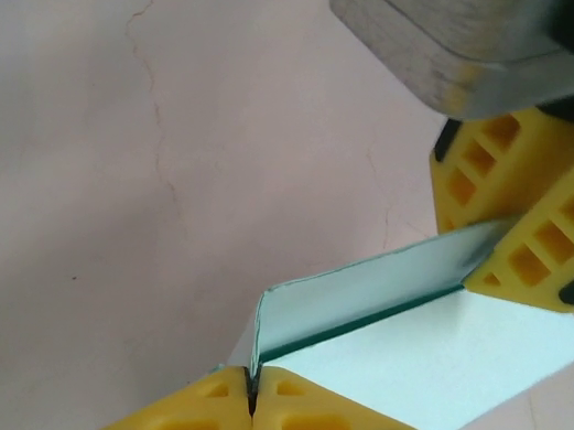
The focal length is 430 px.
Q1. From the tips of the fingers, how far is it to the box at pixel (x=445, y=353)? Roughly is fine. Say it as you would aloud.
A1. seven centimetres

